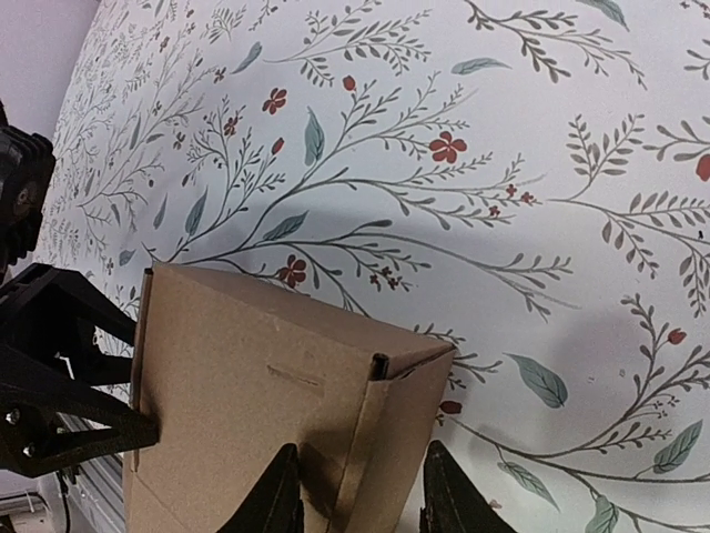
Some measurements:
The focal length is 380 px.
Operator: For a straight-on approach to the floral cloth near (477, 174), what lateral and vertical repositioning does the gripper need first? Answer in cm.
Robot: 4.5 cm to the right / 6.1 cm up
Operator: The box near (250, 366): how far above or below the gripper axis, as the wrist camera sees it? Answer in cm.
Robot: 1.5 cm up
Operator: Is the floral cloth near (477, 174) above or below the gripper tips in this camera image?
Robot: above
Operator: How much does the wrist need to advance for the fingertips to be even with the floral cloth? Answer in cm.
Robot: 7.4 cm
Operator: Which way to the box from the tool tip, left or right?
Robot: left
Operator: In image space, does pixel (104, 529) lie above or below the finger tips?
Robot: below
